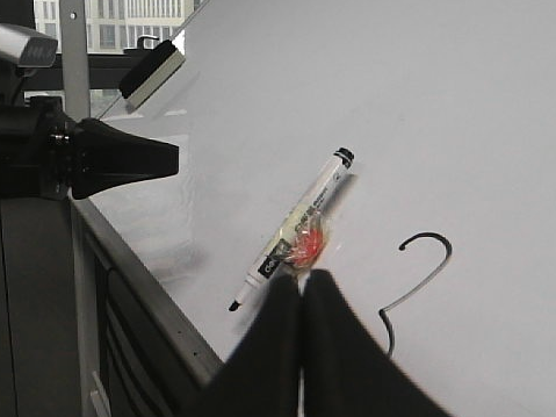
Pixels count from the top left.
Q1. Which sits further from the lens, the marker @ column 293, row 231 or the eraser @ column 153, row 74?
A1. eraser

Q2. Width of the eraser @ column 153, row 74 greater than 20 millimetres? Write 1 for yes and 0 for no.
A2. 1

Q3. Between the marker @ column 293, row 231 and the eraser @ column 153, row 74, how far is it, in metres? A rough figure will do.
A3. 0.55

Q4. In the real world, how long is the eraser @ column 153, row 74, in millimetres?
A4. 111

